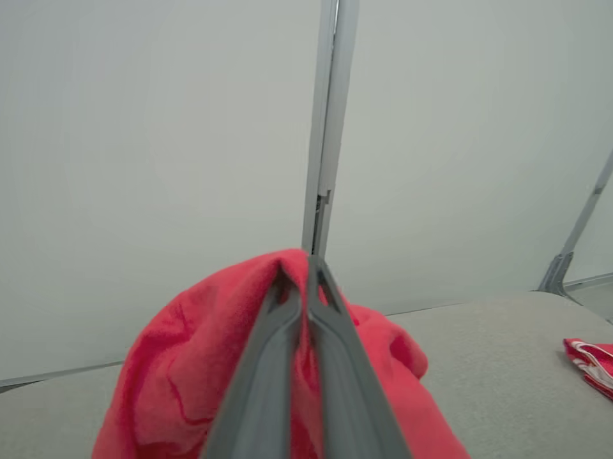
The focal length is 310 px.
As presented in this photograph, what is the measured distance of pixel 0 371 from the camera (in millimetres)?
653

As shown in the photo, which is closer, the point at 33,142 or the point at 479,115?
the point at 33,142

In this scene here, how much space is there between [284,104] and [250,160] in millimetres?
127

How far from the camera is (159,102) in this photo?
1.777ft

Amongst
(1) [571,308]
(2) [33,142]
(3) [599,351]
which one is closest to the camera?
(3) [599,351]

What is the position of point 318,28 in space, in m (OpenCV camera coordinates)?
(0.022, -0.362, 0.571)

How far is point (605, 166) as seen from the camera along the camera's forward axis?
0.97 metres

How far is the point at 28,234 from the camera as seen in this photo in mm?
558

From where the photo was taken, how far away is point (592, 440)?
1.123 feet

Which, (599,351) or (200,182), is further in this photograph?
(200,182)

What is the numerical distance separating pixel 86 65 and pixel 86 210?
0.801 feet

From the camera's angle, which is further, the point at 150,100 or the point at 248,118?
the point at 248,118

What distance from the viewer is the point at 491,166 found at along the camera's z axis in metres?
0.83

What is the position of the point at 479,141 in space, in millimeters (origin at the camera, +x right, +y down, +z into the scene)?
(432, -222, 784)

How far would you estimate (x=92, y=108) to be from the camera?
51.3 cm

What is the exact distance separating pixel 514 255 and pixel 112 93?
1177 millimetres

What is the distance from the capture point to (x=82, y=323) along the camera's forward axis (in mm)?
665

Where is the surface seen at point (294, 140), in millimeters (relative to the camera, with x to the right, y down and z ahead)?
(-25, -181, 645)

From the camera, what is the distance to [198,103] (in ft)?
1.84

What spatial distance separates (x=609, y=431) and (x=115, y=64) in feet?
2.83

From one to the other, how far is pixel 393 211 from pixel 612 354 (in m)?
0.49

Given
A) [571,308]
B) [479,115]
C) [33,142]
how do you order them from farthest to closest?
[479,115]
[571,308]
[33,142]

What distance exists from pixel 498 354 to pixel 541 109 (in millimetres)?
673
